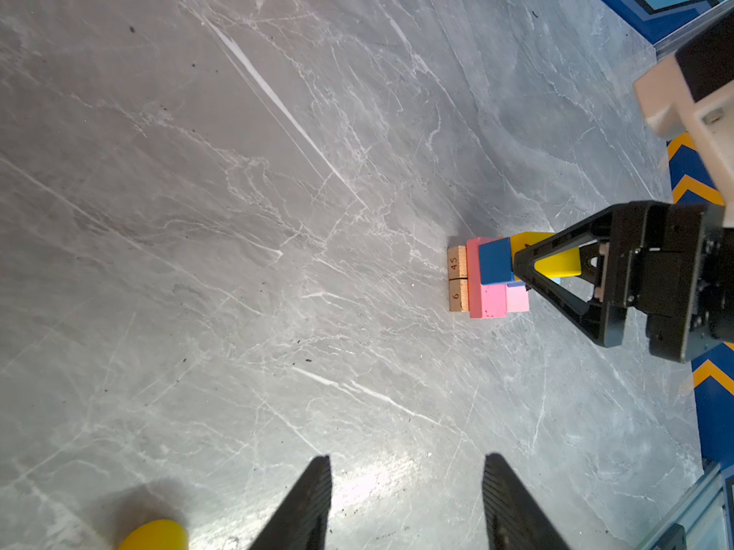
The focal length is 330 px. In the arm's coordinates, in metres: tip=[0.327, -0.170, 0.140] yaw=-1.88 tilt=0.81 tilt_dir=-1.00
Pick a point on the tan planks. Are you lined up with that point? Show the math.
Tan planks: at (457, 278)
Spot straight below the gripper: (288, 401)
Gap right in the image ≈ 0.127 m
Gap up in the image ≈ 0.078 m
Image right, in the arm's axes = (cos(yaw), sin(yaw)) = (cos(-1.88), sin(-1.88)) = (-0.304, -0.953)
Image up, in the arm's axes = (-sin(yaw), cos(yaw)) = (0.953, -0.304)
Move = gap right * image right + gap up * image up = 0.127 * (-0.304, -0.953) + 0.078 * (0.953, -0.304) = (0.036, -0.145) m
Target = tip + move = (0.327, -0.170) + (0.036, -0.145) = (0.363, -0.315) m
Length of the move = sqrt(0.036^2 + (-0.145)^2) = 0.149 m
Lined up (within 0.02 m)? 0.149 >= 0.02, so no
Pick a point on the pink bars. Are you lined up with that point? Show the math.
Pink bars: at (489, 299)
Spot straight below the gripper: (288, 401)
Gap right in the image ≈ 0.142 m
Gap up in the image ≈ 0.062 m
Image right, in the arm's axes = (cos(yaw), sin(yaw)) = (cos(-1.88), sin(-1.88)) = (-0.304, -0.953)
Image up, in the arm's axes = (-sin(yaw), cos(yaw)) = (0.953, -0.304)
Move = gap right * image right + gap up * image up = 0.142 * (-0.304, -0.953) + 0.062 * (0.953, -0.304) = (0.016, -0.154) m
Target = tip + move = (0.327, -0.170) + (0.016, -0.154) = (0.343, -0.324) m
Length of the move = sqrt(0.016^2 + (-0.154)^2) = 0.155 m
Lined up (within 0.02 m)? 0.155 >= 0.02, so no
